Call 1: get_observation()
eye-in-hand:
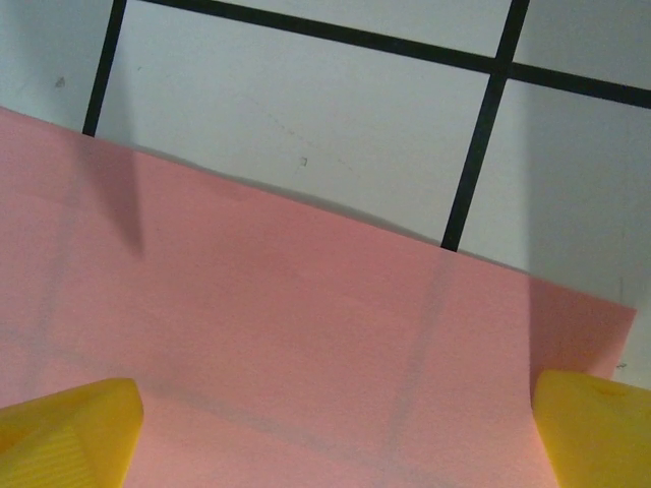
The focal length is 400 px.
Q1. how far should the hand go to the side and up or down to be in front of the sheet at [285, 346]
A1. Lining up the fingers on the sheet at [285, 346] means moving them 12 mm to the left and 4 mm up.

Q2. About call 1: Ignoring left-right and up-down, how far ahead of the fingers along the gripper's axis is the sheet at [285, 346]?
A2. The forward offset of the sheet at [285, 346] from the gripper's fingertips along the gripper's axis is 12 mm.

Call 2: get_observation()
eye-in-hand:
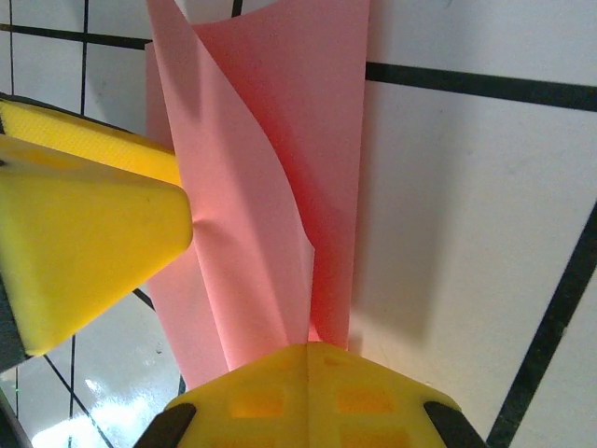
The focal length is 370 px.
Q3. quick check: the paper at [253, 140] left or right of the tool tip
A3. To grasp the paper at [253, 140], the jaws have to slide left.

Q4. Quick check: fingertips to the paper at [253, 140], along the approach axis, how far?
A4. In the gripper's forward direction, the gap from the tips to the paper at [253, 140] measures 33 mm.

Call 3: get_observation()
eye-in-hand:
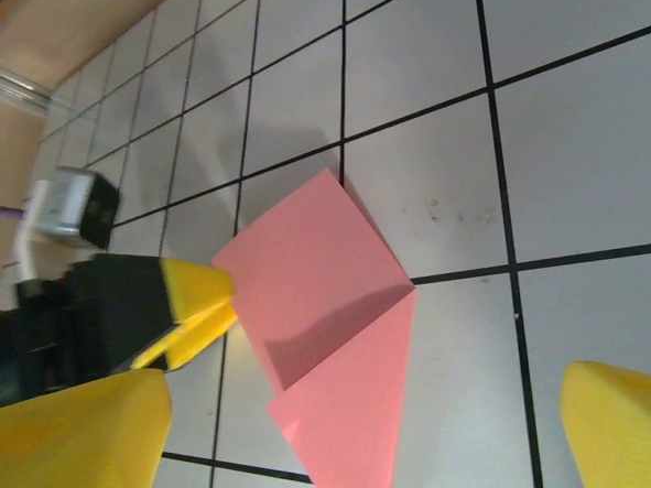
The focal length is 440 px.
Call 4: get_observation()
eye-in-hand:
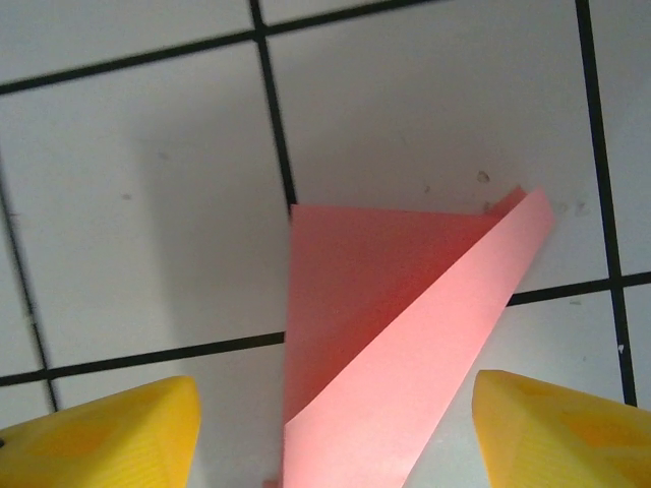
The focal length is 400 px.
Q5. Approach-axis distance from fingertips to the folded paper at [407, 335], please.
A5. In the pointing direction, the distance still to close between the jaws and the folded paper at [407, 335] is 33 mm.

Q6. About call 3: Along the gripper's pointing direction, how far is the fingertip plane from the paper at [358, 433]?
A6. The forward distance from the fingertips along the approach axis to the paper at [358, 433] is 83 mm.

